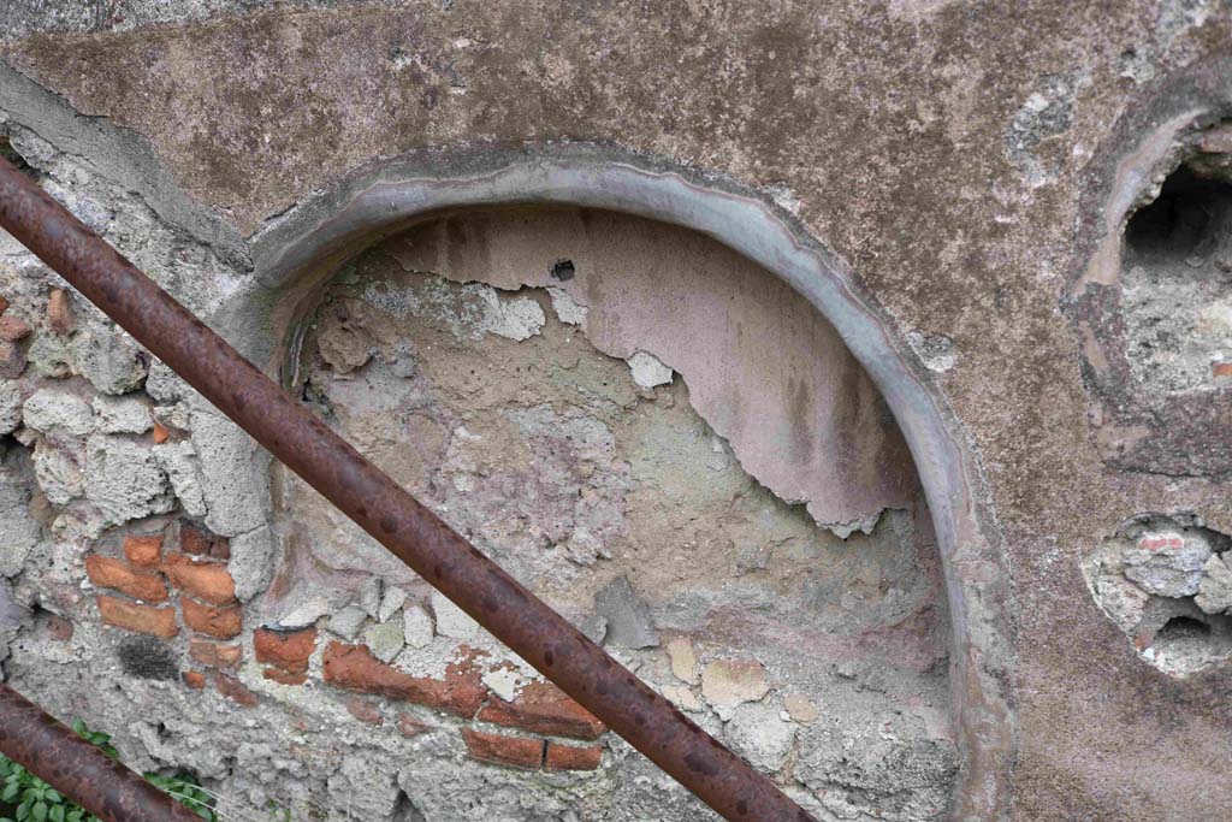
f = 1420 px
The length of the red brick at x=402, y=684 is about 0.23 meters.
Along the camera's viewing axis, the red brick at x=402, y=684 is 1.99 meters out.
